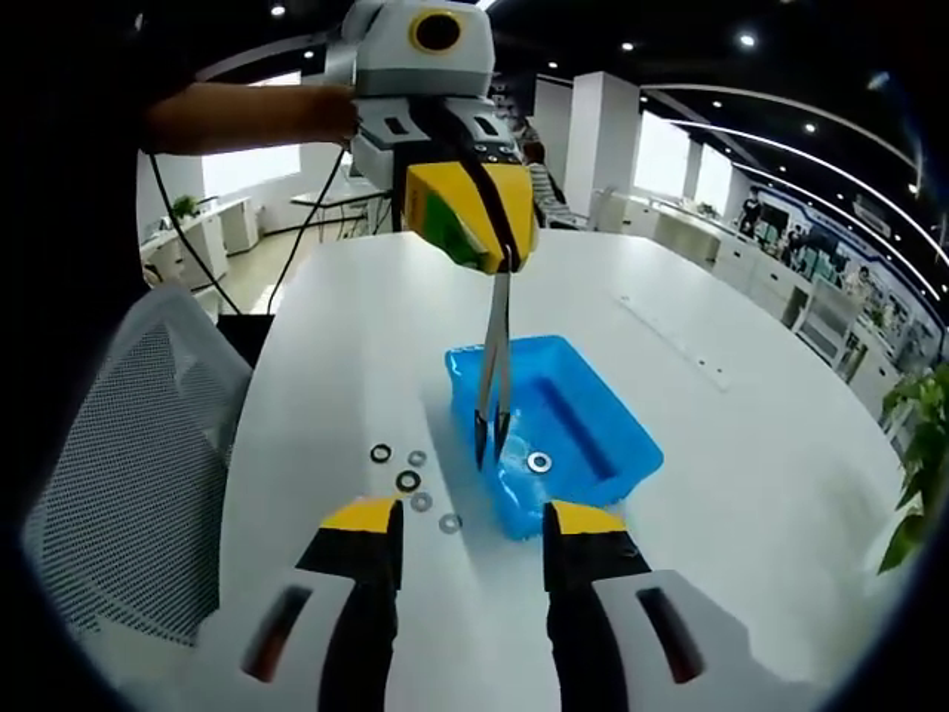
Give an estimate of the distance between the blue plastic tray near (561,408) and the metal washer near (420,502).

Around 16.0 centimeters

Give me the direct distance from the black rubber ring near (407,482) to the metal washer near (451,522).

Around 4.8 centimeters

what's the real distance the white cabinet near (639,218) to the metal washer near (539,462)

Around 334.7 centimeters

